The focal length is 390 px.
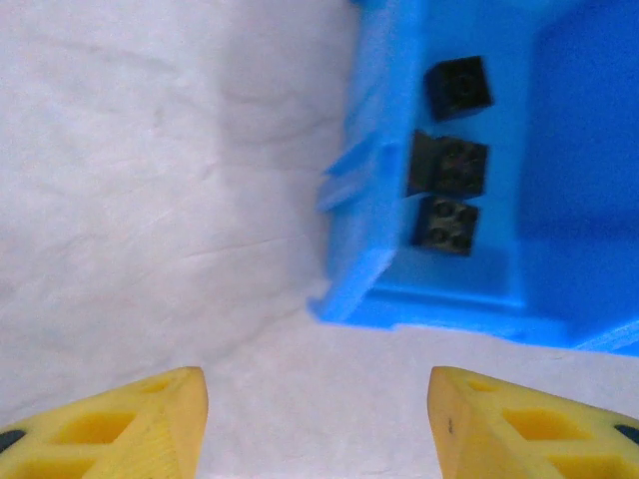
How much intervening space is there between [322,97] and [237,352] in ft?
0.542

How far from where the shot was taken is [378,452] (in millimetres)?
247

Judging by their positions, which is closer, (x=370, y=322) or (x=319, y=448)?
(x=370, y=322)

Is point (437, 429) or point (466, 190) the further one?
point (466, 190)

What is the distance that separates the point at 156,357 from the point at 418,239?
170 millimetres

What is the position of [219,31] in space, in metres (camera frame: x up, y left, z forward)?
(0.126, 0.057, 0.234)

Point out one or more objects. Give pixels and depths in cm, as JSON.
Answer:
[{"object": "blue tray", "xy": [364, 200], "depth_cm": 14.1}]

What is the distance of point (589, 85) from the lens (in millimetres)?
224

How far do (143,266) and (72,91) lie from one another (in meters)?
0.106

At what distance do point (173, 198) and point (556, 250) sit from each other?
0.744 ft

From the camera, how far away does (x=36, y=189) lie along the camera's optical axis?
21.3cm

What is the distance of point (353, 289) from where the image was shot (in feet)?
0.511

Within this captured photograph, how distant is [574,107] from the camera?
0.232 m

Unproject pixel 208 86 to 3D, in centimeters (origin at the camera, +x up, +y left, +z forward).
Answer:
(9.2, 6.3, 23.2)

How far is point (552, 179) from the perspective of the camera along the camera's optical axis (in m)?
0.240

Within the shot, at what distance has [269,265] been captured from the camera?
0.237 meters

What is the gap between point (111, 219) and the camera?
0.220 meters

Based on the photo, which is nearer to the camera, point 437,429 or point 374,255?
point 437,429
